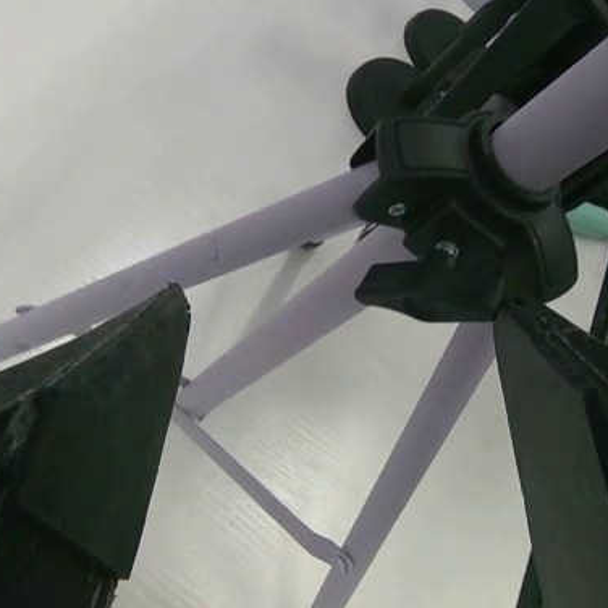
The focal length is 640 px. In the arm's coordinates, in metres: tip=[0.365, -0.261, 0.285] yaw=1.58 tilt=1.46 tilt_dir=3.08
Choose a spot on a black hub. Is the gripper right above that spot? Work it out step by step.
Black hub: at (471, 212)
Going straight down, the gripper lands at: (117, 488)
Error right in the picture: about 0.018 m
Error up in the picture: about 0.018 m
Picture right, in the arm's axes = (cos(yaw), sin(yaw)) = (cos(1.58), sin(1.58)) = (-0.009, 1.000)
Picture up, in the arm's axes = (-sin(yaw), cos(yaw)) = (-1.000, -0.009)
Move = error right * picture right + error up * picture up = 0.018 * (-0.009, 1.000) + 0.018 * (-1.000, -0.009) = (-0.018, 0.018) m
Target = tip + move = (0.365, -0.261) + (-0.018, 0.018) = (0.347, -0.243) m
Distance to move = sqrt((-0.018)^2 + 0.018^2) = 0.025 m
Lined up (within 0.02 m)? 0.025 >= 0.02, so no
